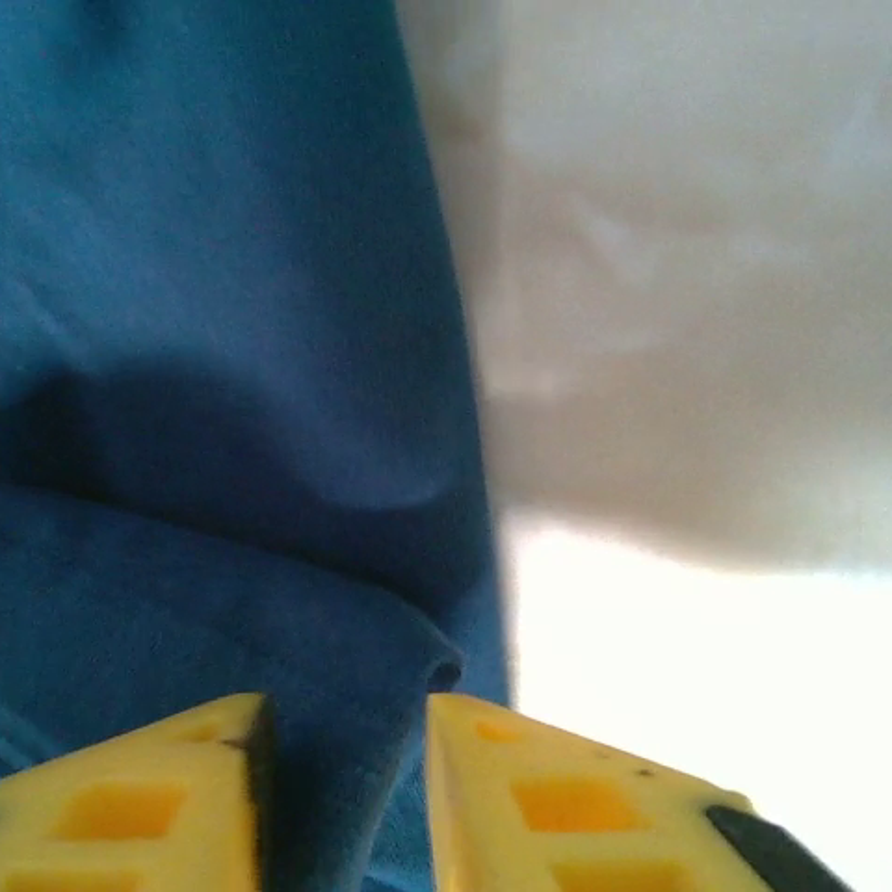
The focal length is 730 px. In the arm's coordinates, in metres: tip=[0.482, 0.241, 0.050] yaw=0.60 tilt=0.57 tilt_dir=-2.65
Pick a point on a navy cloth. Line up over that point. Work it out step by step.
Navy cloth: pixel (118, 454)
Where the gripper would land: (367, 709)
Gap right in the picture ≈ -0.068 m
Gap up in the picture ≈ 0.015 m
Picture right, in the arm's axes = (cos(yaw), sin(yaw)) = (cos(0.60), sin(0.60)) = (0.825, 0.565)
Picture up, in the arm's axes = (-sin(yaw), cos(yaw)) = (-0.565, 0.825)
Move = gap right · picture right + gap up · picture up = -0.068 · (0.825, 0.565) + 0.015 · (-0.565, 0.825) = (-0.065, -0.026) m
Goal = tip + move = (0.482, 0.241) + (-0.065, -0.026) = (0.417, 0.215) m
Length of the move = √((-0.065)² + (-0.026)²) = 0.070 m
Lined up to begin with (within 0.02 m)? 0.070 ≥ 0.02, so no
